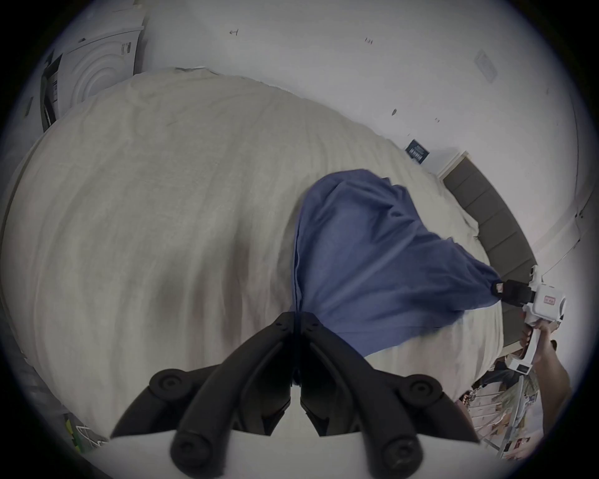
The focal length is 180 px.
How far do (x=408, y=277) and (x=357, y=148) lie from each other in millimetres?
411

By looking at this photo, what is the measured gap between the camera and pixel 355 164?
0.390 m

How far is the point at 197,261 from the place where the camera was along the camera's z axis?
0.488 ft

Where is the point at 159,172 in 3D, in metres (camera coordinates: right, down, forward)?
(-0.184, -0.088, 0.172)

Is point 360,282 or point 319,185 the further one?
point 319,185

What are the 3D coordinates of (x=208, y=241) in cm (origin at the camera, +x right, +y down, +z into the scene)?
(-9.1, 0.1, 16.3)

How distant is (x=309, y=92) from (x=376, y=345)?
1051 mm

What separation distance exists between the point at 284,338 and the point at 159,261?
13.9 centimetres

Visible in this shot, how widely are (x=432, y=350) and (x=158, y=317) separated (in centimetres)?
37.9

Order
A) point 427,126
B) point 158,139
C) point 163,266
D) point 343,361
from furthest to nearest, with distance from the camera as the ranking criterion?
point 427,126
point 158,139
point 163,266
point 343,361

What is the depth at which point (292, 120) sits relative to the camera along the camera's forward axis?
0.399m

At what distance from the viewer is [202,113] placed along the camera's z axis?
274 millimetres

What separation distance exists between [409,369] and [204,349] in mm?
260

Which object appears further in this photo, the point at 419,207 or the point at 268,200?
the point at 419,207

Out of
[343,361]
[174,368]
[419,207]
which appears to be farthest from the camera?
[419,207]

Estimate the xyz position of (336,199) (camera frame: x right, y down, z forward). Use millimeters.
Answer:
(55, -61, 255)

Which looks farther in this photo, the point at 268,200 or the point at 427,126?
the point at 427,126

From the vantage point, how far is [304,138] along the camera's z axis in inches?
14.09

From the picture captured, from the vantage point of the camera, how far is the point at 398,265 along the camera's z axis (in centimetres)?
24.1

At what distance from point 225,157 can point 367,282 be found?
261mm

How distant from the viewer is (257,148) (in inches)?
10.58

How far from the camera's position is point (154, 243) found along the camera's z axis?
0.447 ft

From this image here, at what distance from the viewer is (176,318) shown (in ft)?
0.385
